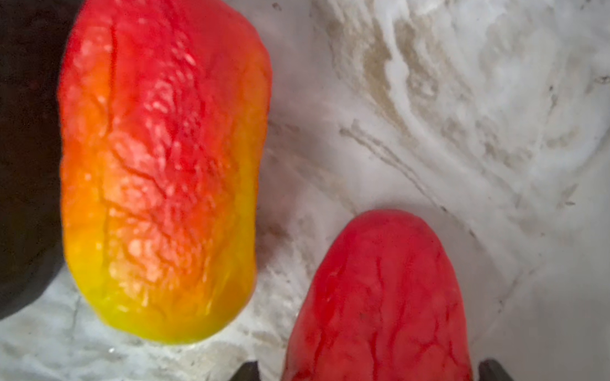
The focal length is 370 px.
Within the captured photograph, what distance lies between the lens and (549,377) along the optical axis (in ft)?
0.395

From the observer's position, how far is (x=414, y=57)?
0.104m

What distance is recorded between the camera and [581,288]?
113mm

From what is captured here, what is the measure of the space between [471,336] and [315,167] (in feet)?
0.244

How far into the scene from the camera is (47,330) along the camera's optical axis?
0.134 m

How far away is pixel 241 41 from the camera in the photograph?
0.082 m

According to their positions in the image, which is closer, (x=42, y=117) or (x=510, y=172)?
(x=42, y=117)

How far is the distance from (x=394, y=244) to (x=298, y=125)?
4.3 cm

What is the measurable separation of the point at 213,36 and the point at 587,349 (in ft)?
0.480

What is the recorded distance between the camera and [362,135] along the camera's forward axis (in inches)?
4.35

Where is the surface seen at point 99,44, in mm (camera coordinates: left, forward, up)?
(37, 76, 26)

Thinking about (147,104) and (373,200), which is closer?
(147,104)

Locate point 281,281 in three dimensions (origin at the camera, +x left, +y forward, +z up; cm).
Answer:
(0.6, 12.3, -2.7)

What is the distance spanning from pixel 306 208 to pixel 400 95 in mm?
43

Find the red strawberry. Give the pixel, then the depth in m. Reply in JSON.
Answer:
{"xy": [373, 289], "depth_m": 0.091}

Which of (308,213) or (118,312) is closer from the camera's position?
(118,312)

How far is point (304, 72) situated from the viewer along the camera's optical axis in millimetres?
109

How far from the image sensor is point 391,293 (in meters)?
0.090
